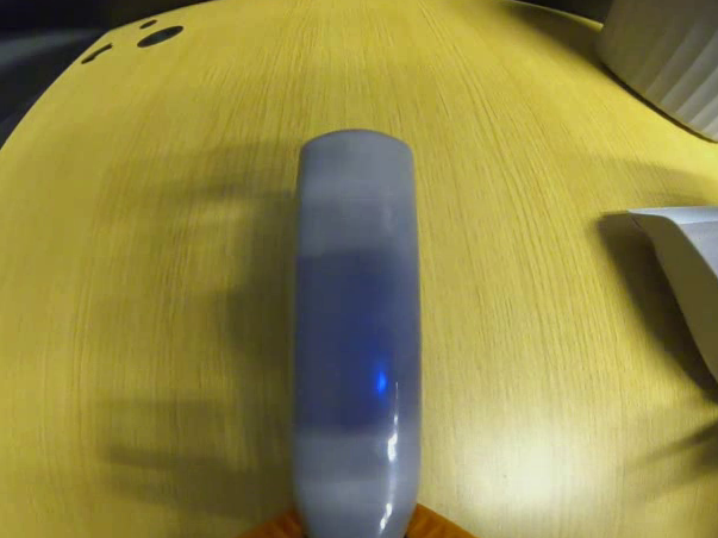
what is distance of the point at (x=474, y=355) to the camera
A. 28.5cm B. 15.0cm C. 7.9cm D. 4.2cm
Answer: B
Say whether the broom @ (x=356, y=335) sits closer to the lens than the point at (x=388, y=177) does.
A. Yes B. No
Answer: A
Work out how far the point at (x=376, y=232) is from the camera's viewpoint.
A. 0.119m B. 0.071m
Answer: A
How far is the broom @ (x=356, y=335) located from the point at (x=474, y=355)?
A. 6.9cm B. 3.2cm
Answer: A
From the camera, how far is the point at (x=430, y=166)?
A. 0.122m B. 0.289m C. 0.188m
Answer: C
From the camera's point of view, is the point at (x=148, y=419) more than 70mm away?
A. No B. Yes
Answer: B
